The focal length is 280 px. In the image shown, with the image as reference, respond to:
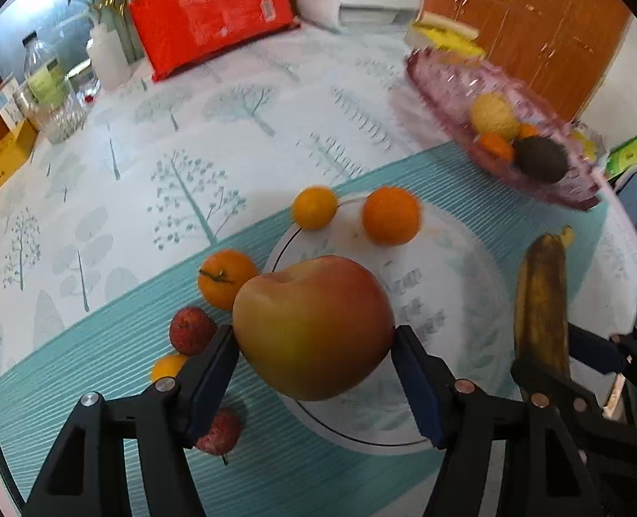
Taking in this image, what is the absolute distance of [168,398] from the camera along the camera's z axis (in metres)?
0.065

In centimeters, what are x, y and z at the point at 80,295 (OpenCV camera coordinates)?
(-20.3, 3.2, 17.2)

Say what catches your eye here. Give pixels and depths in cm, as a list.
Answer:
- mat (86, 382): 14.3 cm

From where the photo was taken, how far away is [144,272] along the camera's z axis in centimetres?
18.7

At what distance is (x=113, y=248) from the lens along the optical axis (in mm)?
193

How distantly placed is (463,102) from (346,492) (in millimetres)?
437

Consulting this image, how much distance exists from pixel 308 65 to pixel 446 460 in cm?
43.6

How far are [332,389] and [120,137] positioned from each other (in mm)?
355

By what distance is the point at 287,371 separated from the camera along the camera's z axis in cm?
9.0

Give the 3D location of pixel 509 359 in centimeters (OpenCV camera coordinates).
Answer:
(15.5, 8.1, 17.7)

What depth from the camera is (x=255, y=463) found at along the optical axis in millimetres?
138

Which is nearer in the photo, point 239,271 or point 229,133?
point 239,271

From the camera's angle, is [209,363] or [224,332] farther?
[224,332]

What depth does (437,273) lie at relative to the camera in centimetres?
20.5

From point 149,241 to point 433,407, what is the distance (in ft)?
0.735

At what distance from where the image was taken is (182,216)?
0.692 ft

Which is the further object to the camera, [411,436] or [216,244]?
[216,244]

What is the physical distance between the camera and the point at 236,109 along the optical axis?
277 mm
